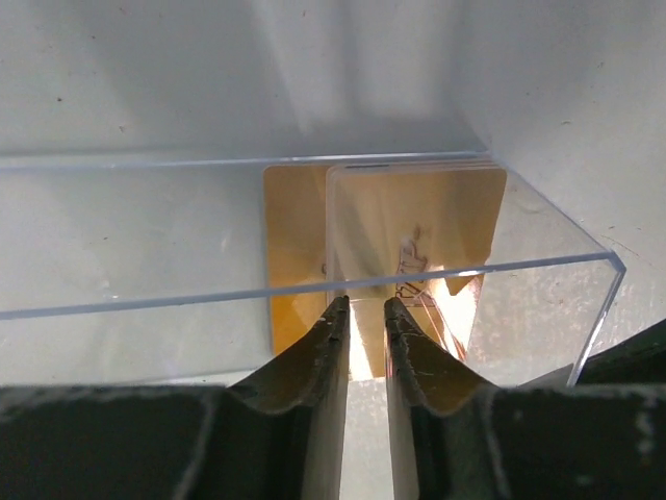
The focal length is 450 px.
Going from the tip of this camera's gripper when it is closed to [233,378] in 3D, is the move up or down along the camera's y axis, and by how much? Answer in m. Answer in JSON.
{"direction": "down", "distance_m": 0.032}

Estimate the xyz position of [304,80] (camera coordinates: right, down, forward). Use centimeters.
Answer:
(-0.8, -4.6, 12.3)

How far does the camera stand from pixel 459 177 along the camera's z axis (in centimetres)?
14.4

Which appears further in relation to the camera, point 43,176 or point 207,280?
point 207,280

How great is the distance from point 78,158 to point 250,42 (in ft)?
0.186

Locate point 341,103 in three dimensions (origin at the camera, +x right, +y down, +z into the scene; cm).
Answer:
(0.3, -4.1, 12.7)

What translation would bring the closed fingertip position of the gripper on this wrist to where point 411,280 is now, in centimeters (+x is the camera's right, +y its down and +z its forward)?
(1.7, -0.8, 0.8)

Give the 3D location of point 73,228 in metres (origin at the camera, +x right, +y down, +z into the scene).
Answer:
(-0.076, -0.006, 0.138)

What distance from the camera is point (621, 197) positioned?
15.8 cm

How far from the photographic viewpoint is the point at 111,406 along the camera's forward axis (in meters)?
0.034

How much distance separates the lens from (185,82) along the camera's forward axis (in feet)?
0.392

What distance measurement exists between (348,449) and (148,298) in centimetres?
12.6

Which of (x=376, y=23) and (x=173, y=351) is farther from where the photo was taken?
(x=173, y=351)

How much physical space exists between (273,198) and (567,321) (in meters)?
0.143

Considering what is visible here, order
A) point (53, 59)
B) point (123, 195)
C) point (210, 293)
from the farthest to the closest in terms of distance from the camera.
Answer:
point (210, 293), point (123, 195), point (53, 59)

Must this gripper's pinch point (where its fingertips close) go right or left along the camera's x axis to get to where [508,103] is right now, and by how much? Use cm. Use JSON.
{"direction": "right", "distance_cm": 4.3}

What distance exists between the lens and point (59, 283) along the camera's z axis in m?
0.147

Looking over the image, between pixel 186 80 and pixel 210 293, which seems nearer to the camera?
pixel 186 80

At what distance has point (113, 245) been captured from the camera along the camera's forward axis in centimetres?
14.3

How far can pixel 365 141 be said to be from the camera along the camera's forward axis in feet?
0.439

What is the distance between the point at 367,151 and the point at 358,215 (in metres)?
0.021

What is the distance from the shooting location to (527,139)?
0.460ft

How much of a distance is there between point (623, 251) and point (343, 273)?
11.7 centimetres

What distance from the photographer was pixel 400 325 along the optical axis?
0.113 metres

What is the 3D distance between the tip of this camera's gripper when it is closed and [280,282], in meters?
0.031

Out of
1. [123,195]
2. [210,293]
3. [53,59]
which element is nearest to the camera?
[53,59]

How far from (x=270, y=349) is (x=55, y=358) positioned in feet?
0.241
